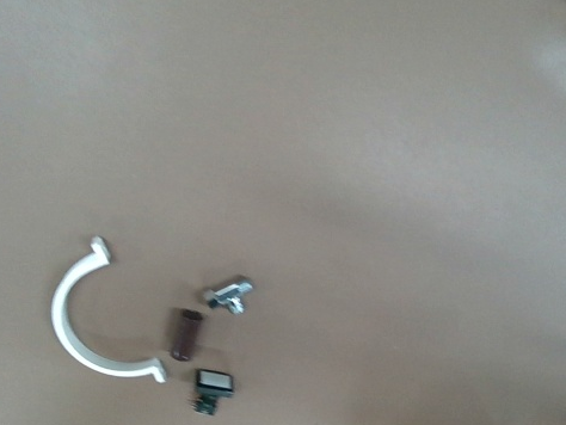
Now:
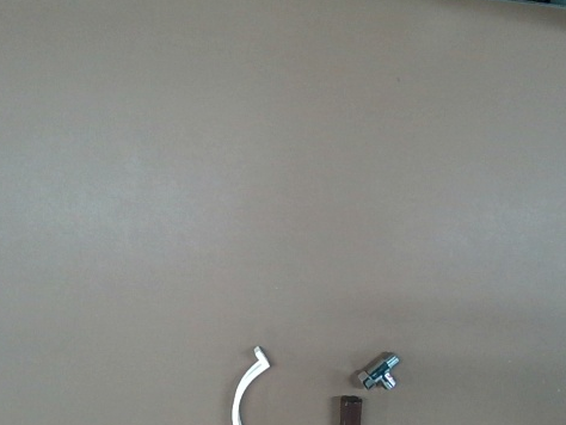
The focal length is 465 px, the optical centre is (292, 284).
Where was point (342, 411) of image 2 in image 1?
[180, 324]
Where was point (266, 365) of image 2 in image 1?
[105, 261]
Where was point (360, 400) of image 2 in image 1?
[201, 317]
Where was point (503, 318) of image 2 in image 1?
[367, 269]
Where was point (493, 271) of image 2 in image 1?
[373, 221]
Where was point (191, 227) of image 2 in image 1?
[37, 70]
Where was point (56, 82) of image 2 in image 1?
out of view
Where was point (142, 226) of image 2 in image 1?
out of view
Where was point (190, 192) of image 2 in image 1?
[41, 22]
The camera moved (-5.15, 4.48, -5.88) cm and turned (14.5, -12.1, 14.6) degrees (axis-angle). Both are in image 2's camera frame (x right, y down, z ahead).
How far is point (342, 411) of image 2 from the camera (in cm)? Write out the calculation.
Match in image 1: (180, 324)
Lens distortion: small
With the camera's turn undone = (180, 324) rotated by (-14.5, 12.1, -14.6) degrees = (306, 460)
Parallax in y = 460 - 411 = 49 px
Pixels from centre = 460 - 284 = 176 px
Depth = (focal length * move down - pixels from centre * move ahead) / parallax = (465 * 4.48 - 176 * (-5.88)) / 49 = (2083.2 - (-1034.88)) / 49 = 3118.08 / 49 = 63.6 cm
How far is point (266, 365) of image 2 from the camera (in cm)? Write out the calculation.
Match in image 1: (105, 261)
Lens distortion: small
With the camera's turn undone = (105, 261) rotated by (-14.5, 12.1, -14.6) degrees = (222, 412)
Parallax in y = 412 - 365 = 47 px
Pixels from centre = 412 - 284 = 128 px
Depth = (focal length * move down - pixels from centre * move ahead) / parallax = (465 * 4.48 - 128 * (-5.88)) / 47 = (2083.2 - (-752.64)) / 47 = 2835.84 / 47 = 60.3 cm
